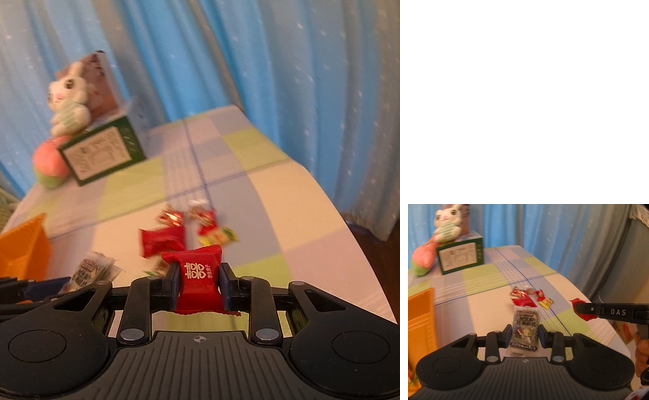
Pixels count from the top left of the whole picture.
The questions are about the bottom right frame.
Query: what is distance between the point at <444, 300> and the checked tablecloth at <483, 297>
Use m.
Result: Looks like 0.133m.
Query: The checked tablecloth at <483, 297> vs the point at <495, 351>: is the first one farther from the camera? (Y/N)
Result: Y.
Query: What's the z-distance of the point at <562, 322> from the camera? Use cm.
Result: Somewhere near 29.4cm.
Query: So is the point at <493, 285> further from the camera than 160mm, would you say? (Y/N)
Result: Y.
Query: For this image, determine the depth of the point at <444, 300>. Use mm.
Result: 291mm, roughly.
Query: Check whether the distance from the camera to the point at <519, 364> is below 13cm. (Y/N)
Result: Y.
